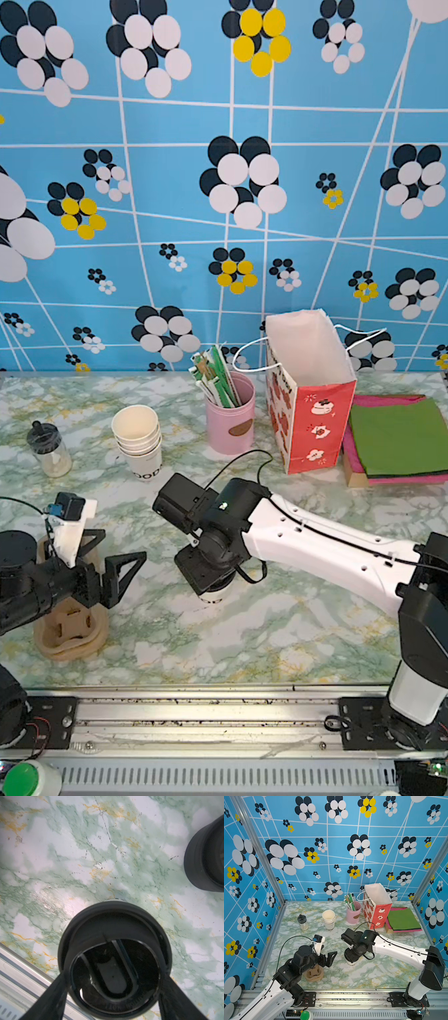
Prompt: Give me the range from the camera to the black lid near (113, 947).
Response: 0.079 m

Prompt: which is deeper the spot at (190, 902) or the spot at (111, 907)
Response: the spot at (190, 902)

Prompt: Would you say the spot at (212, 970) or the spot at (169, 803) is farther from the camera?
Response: the spot at (212, 970)

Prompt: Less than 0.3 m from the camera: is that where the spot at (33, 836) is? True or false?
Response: true

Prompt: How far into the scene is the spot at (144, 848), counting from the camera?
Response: 0.182 m

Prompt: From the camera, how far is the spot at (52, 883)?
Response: 0.194 m

